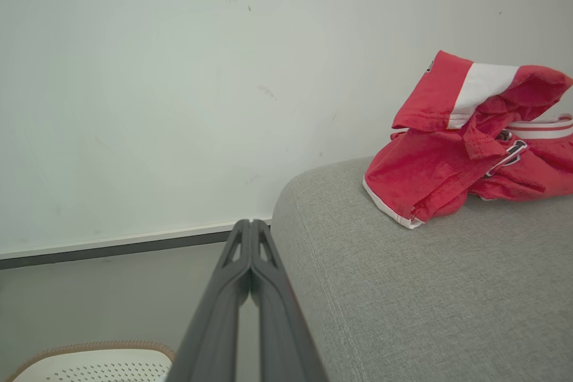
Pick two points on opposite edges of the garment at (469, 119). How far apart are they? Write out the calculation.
Real span ≈ 14.5 cm
Opposite edges: (455, 56), (487, 199)
Span in pixels = √((487 - 455)² + (199 - 56)²) = 147 px
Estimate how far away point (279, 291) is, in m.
0.069
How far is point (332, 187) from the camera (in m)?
0.380
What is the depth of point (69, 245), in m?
0.809
